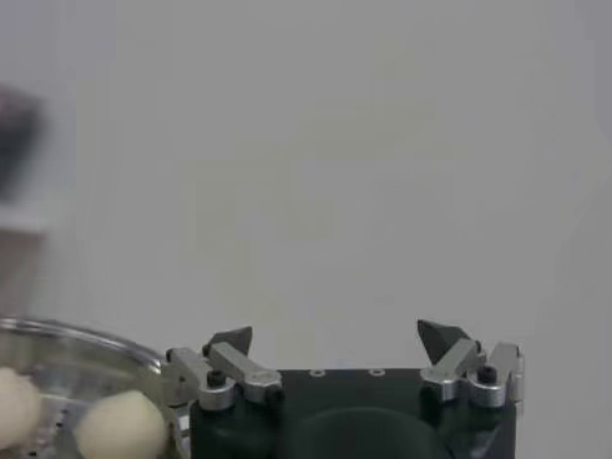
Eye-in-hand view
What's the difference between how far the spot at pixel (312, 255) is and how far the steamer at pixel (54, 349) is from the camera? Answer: 21.9 centimetres
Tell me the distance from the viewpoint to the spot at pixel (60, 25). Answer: 107.5 centimetres
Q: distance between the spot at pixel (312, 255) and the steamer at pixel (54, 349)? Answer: 35.3 centimetres
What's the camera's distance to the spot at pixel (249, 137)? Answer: 74.1 centimetres
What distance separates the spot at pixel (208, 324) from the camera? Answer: 68.5 centimetres
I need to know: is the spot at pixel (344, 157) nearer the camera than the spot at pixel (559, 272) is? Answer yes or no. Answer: No
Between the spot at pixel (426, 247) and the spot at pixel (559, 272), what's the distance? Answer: 16.3 centimetres
